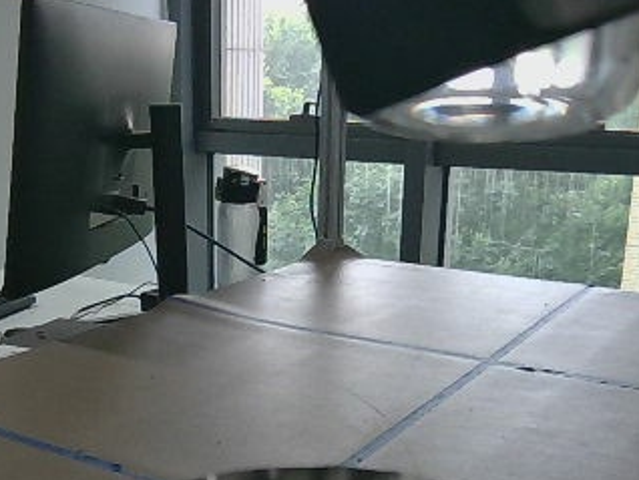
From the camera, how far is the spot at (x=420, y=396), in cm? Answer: 82.4
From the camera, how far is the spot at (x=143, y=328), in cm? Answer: 101.4
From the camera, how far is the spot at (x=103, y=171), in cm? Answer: 117.4
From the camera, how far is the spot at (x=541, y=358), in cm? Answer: 95.0
